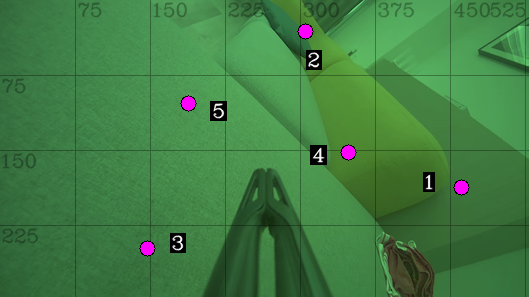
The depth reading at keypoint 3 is 144 mm.
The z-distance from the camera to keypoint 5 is 250 mm.
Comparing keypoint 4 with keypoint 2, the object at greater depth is keypoint 2.
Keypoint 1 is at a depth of 741 mm.
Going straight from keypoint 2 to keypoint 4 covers 2267 mm.
